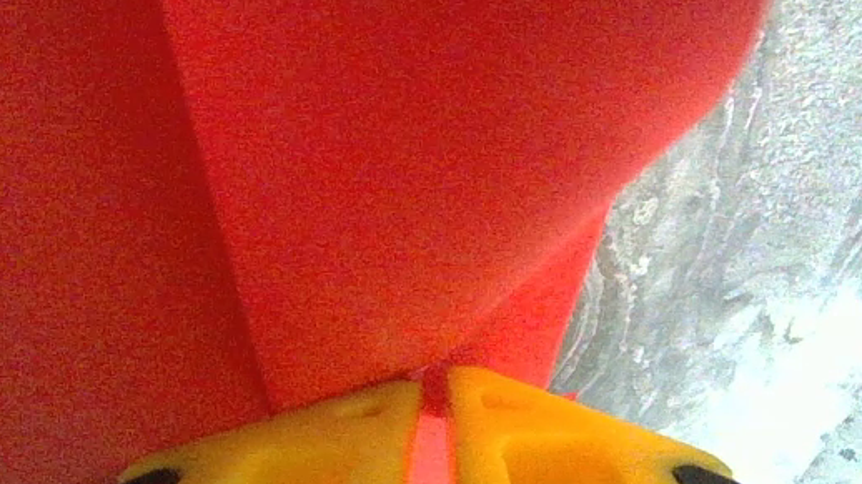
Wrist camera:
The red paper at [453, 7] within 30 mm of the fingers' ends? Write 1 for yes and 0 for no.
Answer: 0
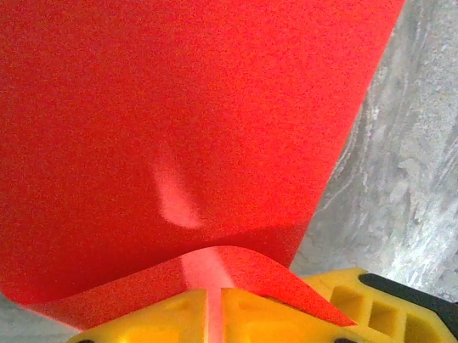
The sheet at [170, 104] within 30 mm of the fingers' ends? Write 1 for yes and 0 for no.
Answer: 0
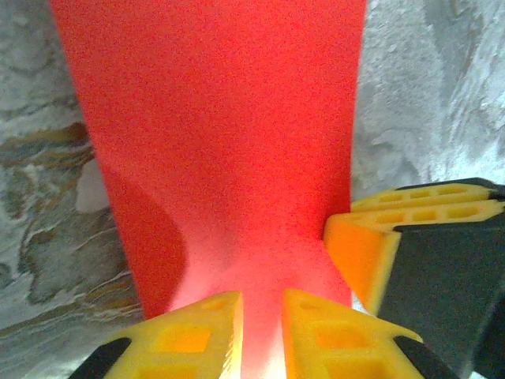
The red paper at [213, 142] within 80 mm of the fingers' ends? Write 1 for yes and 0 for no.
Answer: 1
